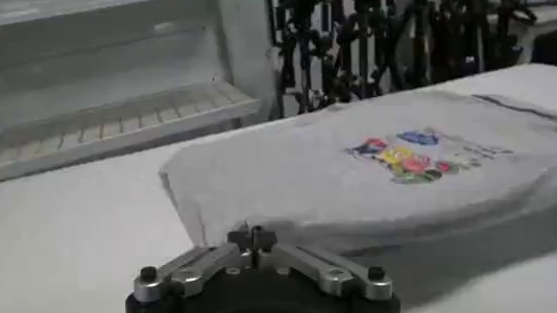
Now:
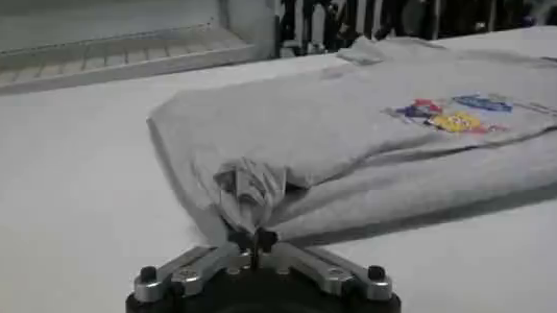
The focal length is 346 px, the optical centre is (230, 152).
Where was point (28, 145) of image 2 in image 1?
[65, 224]
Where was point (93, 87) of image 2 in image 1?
[115, 159]
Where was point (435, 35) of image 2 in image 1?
[428, 71]
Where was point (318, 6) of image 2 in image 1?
[314, 57]
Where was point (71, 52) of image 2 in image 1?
[88, 119]
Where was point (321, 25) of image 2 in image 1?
[319, 73]
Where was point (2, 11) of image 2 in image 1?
[25, 88]
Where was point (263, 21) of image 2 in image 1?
[263, 75]
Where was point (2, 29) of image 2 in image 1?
[25, 104]
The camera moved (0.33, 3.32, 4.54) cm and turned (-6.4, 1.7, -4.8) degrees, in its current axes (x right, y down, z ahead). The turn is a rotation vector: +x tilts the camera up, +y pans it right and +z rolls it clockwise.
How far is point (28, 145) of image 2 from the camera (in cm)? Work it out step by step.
Same point in image 1: (65, 224)
Lens distortion: small
With the camera's turn undone = (65, 224) rotated by (6.4, -1.7, 4.8) degrees = (51, 171)
Parallax in y = 171 - 145 = 26 px
Pixels from centre = 171 - 152 = 19 px
Depth = (focal length · move down - pixels from centre · move ahead) / parallax = (346 · 3.32 - 19 · 4.54) / 26 = (1148.72 - 86.26) / 26 = 1062.46 / 26 = 40.9 cm
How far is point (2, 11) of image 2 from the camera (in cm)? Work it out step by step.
Same point in image 1: (25, 88)
Lens distortion: small
With the camera's turn undone = (25, 88) rotated by (6.4, -1.7, 4.8) degrees = (12, 27)
Parallax in y = 27 - 11 = 16 px
Pixels from centre = 27 - 152 = -125 px
Depth = (focal length · move down - pixels from centre · move ahead) / parallax = (346 · 3.32 - (-125) · 4.54) / 16 = (1148.72 - (-567.5)) / 16 = 1716.22 / 16 = 107.3 cm
